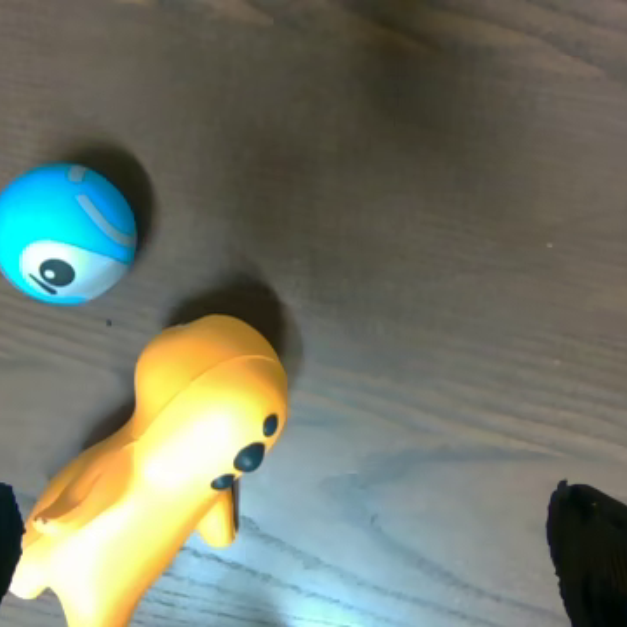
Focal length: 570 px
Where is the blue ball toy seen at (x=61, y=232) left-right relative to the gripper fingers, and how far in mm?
left by 82 mm
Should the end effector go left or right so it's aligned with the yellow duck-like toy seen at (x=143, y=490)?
left
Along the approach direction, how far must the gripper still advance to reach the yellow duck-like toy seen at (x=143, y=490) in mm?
88 mm
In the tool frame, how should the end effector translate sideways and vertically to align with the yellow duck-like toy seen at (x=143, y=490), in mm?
left by 49 mm, down by 78 mm
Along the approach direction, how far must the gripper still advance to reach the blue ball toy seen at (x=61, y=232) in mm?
136 mm
